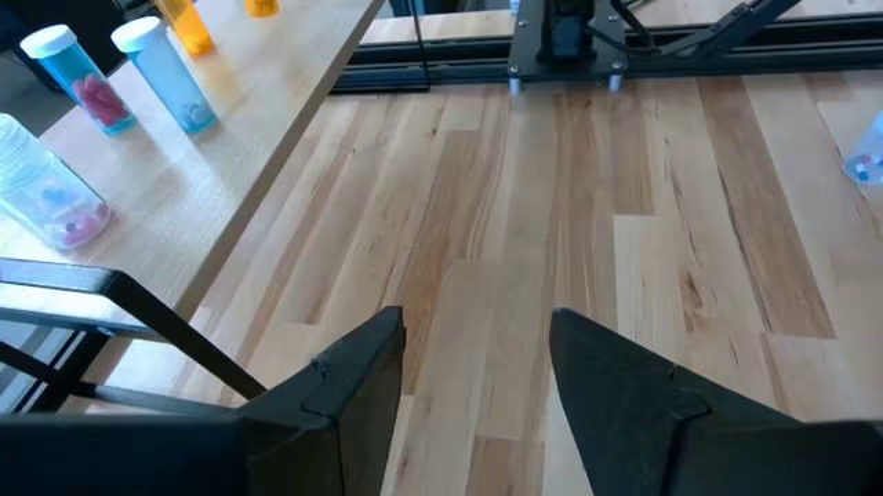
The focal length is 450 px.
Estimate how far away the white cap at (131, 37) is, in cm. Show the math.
True size ≈ 2.6 cm
Edge pixels: (115, 46), (160, 23)
Size in pixels = √((160 − 115)² + (46 − 23)²) = 51 px
Depth = focal length × true size / size in pixels = 450 × 2.6 / 51 = 22.9 cm
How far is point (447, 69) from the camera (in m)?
0.524
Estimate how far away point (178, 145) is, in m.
0.274
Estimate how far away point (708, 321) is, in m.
0.301
